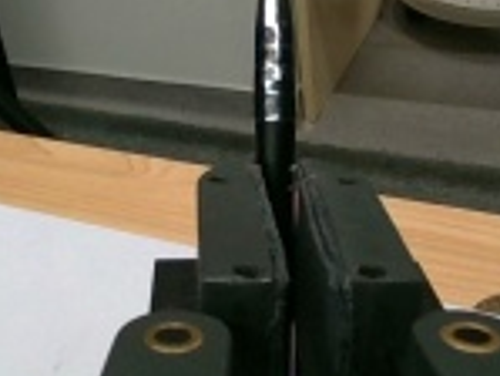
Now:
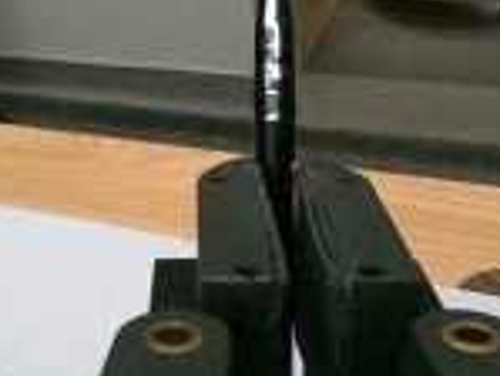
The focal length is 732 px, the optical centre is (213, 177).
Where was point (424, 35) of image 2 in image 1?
[455, 59]
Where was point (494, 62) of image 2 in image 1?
out of view
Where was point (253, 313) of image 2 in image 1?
on the gripper
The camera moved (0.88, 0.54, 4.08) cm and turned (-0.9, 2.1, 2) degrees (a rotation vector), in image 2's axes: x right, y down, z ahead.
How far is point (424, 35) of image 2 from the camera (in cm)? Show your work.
Match in image 1: (455, 59)
Lens distortion: small
Without the rotation = (455, 59) rotated by (0.9, -2.1, -2) degrees = (422, 41)
Shift in y = 41 - 35 = 6 px, too small to triangulate
Estimated depth: about 173.7 cm
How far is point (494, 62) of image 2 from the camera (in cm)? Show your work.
Match in image 1: out of view, so can't triangulate
Estimated depth: about 160.4 cm
